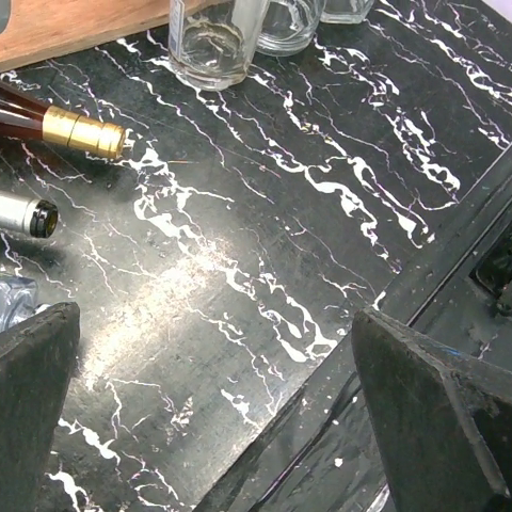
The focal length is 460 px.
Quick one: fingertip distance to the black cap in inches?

Around 9.1 inches, I'd say.

